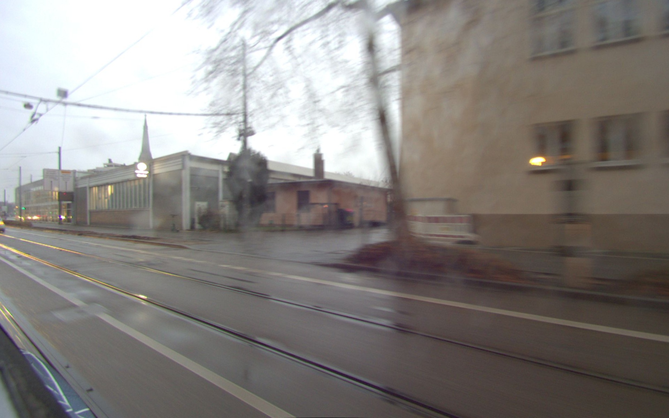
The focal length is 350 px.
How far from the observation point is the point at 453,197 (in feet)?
57.1

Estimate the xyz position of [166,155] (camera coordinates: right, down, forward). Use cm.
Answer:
(-1316, -408, 2814)

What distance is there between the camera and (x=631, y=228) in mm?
10510

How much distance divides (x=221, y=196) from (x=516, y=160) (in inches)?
905

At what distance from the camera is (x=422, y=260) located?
8047mm

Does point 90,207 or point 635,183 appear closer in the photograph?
point 635,183

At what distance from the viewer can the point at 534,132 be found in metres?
11.9

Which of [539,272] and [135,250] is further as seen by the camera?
[135,250]

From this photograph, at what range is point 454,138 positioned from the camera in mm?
20356

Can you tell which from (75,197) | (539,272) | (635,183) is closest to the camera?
(539,272)

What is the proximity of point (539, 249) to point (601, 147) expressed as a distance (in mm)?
3658

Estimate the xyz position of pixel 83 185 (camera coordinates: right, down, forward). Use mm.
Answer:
(-30711, -2737, 43387)

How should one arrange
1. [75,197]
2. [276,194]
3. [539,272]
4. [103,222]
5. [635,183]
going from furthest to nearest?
[75,197] → [103,222] → [276,194] → [635,183] → [539,272]

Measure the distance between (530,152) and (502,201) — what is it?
1.82m

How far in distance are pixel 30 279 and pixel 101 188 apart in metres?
45.4

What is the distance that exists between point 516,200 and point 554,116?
288 cm

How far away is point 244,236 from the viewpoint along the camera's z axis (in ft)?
63.5

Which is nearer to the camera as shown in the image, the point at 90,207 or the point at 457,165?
the point at 457,165

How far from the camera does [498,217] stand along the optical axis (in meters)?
12.3

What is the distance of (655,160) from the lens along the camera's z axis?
10255 mm

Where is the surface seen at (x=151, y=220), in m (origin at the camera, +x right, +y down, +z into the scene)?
(-15.30, 1.07, 29.86)

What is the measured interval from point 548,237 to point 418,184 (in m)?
10.3

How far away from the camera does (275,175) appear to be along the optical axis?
1398 inches
